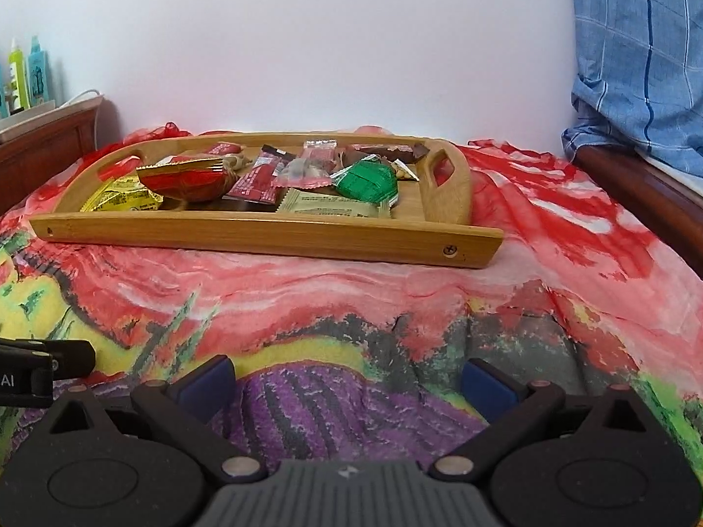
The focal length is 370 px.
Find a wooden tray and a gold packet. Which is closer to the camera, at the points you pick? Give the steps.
Wooden tray: at (428, 229), depth: about 20.2 cm
Gold packet: at (297, 201), depth: about 24.9 cm
Comparison: 20.2 < 24.9
Answer: wooden tray
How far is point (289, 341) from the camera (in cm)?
17.0
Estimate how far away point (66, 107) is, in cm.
48.3
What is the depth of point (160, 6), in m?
0.506
